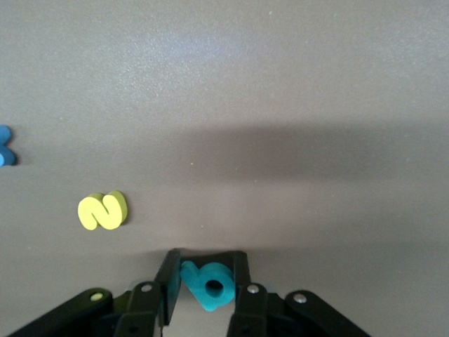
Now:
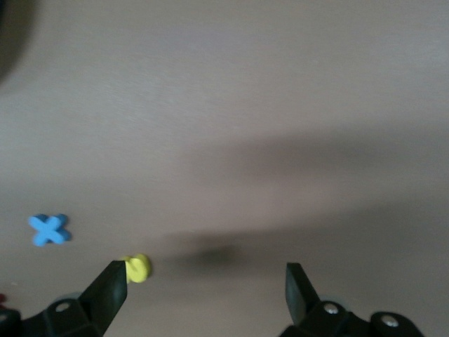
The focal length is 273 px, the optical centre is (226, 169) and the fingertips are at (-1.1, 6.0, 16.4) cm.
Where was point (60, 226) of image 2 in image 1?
[3, 142]
